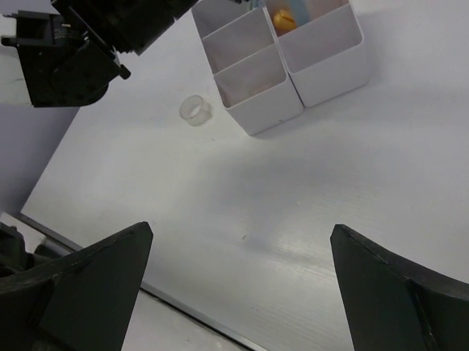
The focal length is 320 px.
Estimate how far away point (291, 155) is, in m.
0.43
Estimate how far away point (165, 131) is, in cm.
56.6
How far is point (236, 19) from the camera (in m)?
0.41
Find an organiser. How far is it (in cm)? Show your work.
Position in the image: (270, 72)
Edges: (213, 72), (357, 22)
Size in the image = sqrt((357 - 213)^2 + (72 - 22)^2) = 152 px
Real size ≈ 19.5 cm
Distance = focal length * real size / size in the image = 320 * 19.5 / 152 = 41.1 cm
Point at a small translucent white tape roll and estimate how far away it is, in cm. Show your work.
Position in the image: (194, 109)
Edges: (185, 121), (205, 101)
Size in the image = sqrt((205 - 185)^2 + (121 - 101)^2) = 28 px
Real size ≈ 4.9 cm
Distance = focal length * real size / size in the image = 320 * 4.9 / 28 = 56.0 cm
